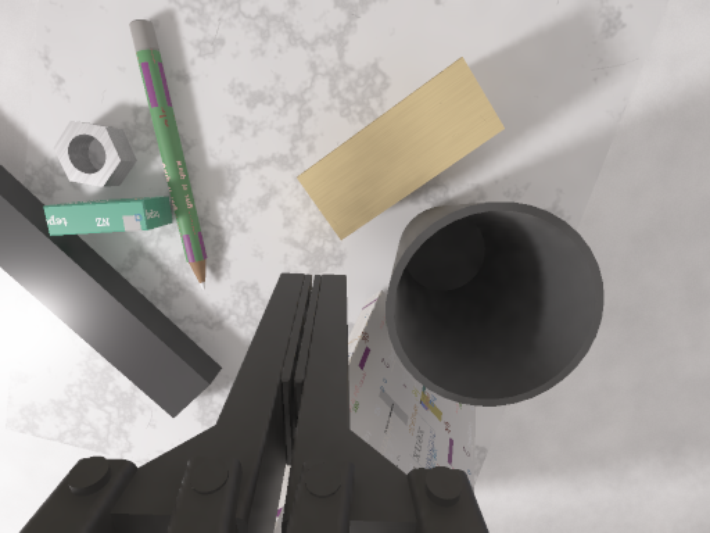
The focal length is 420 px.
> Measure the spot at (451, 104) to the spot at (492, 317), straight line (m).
0.102 meters.
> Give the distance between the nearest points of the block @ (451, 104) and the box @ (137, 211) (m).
0.085 meters.
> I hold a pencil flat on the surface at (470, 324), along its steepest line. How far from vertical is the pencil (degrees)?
6 degrees.
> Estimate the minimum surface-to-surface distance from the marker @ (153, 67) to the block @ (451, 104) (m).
0.069 meters.
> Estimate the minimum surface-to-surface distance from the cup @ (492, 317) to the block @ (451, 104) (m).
0.013 meters.
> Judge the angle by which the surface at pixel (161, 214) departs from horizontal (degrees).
90 degrees.
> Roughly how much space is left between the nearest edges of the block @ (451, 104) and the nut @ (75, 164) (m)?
0.101 meters.
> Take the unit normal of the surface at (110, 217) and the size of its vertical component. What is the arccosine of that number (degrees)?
0 degrees.
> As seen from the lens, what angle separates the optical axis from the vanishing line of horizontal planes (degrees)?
76 degrees.
